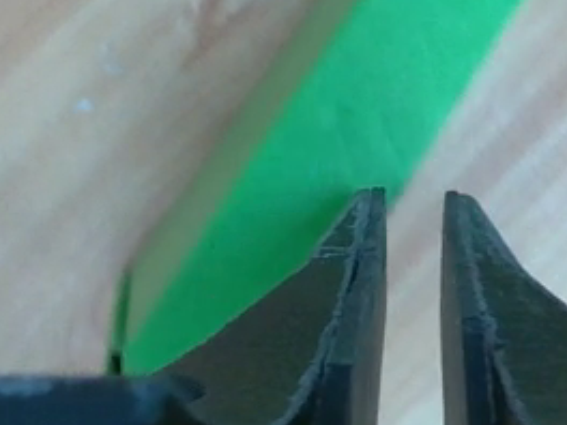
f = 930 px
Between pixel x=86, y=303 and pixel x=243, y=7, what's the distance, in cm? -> around 8.1 cm
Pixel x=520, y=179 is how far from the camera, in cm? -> around 24.1 cm
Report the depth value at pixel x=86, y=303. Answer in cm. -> around 23.4 cm
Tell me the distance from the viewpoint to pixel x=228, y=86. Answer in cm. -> around 23.2 cm
